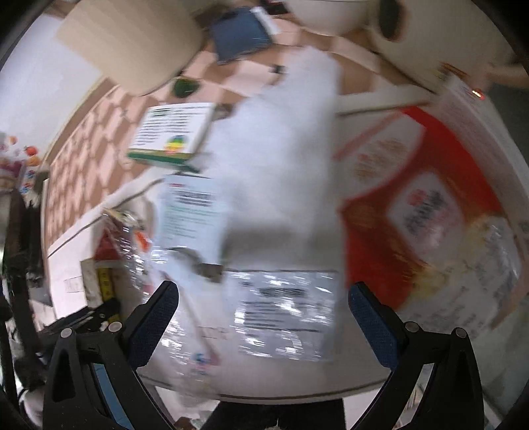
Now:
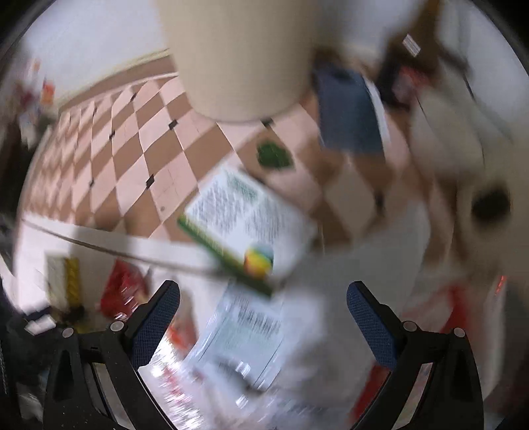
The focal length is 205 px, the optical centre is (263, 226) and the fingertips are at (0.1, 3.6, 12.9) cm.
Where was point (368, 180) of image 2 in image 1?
[263, 63]
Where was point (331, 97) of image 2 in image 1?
[220, 30]
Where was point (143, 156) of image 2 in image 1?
[109, 143]
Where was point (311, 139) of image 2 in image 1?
[211, 63]
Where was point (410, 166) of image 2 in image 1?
[302, 35]
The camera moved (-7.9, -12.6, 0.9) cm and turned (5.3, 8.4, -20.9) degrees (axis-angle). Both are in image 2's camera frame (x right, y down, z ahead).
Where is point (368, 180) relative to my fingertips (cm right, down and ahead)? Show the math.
Match in image 1: (263, 63)
Lens distortion: too large to triangulate
Estimated depth ≈ 20.4 cm
Right of the camera ≈ 11.7 cm
Down from the camera ≈ -5.2 cm
Offset = (right, down, depth) - fingertips = (11.7, -5.2, 20.4) - (0.1, 3.6, 12.9) = (11.6, -8.8, 7.5) cm
If I closed now, would that point be between the fingertips? no
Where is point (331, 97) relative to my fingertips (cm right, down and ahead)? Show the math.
Match in image 1: (220, 30)
Lens distortion: significant, but it mostly cancels in the depth
With the camera's turn undone = (220, 30) rotated by (-5.3, -8.4, 20.9) degrees = (259, 53)
Shift in x = 259 - 331 = -72 px
Pixels from centre = 259 - 263 = -4 px
Depth = (focal length * move right - pixels from centre * move ahead) / shift = (205 * (-7.9) - (-4) * 0.9) / (-72) = (-1619.5 - (-3.6)) / (-72) = -1615.9 / (-72) = 22.4 cm
Right of the camera ≈ 9.2 cm
Down from the camera ≈ -17.3 cm
Offset = (right, down, depth) - fingertips = (9.2, -17.3, 22.4) - (0.1, 3.6, 12.9) = (9.1, -20.9, 9.5) cm
If I closed now, would that point be between the fingertips? no
